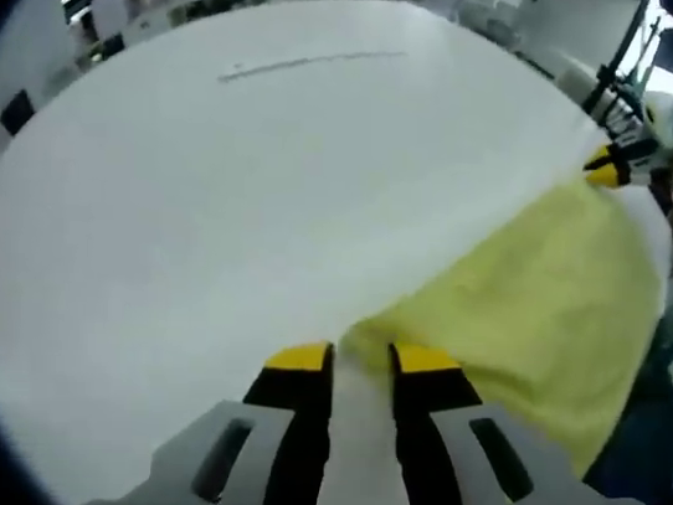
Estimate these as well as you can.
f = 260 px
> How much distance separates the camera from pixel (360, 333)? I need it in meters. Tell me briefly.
Looking through the camera, pixel (360, 333) is about 0.137 meters away.
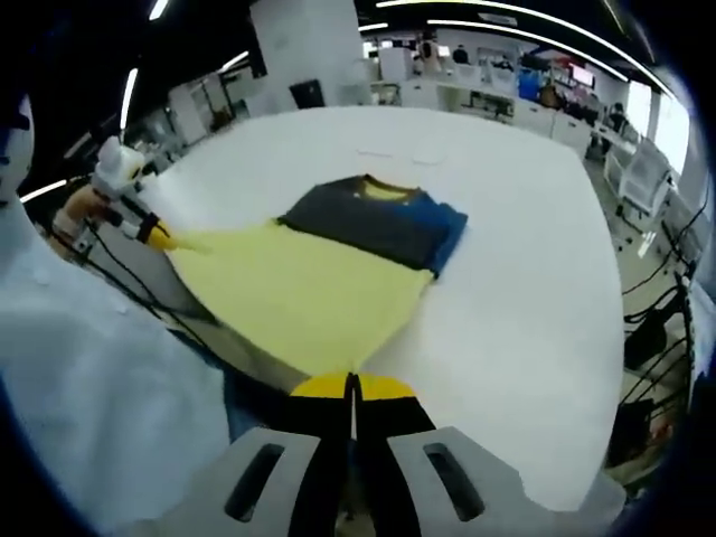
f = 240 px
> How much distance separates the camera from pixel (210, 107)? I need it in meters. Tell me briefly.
Looking through the camera, pixel (210, 107) is about 4.271 meters away.
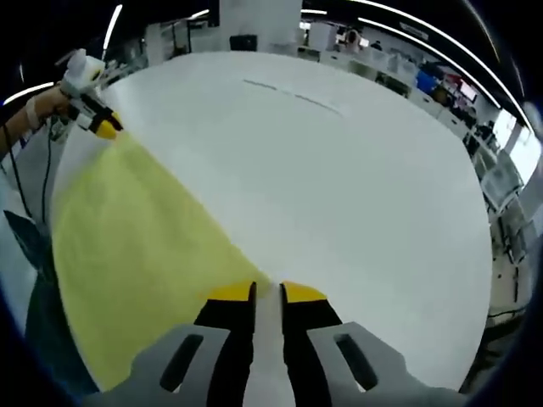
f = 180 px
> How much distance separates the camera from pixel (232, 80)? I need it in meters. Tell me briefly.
Looking through the camera, pixel (232, 80) is about 0.420 meters away.
